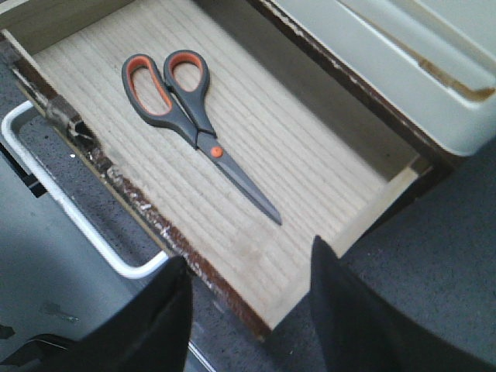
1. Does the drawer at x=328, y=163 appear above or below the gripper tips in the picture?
above
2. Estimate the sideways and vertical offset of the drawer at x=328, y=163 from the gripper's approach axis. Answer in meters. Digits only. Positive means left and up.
[-0.068, -0.035]
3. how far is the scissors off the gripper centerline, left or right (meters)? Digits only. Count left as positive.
+0.052
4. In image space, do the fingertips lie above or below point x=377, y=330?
above
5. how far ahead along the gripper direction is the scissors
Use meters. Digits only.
0.225
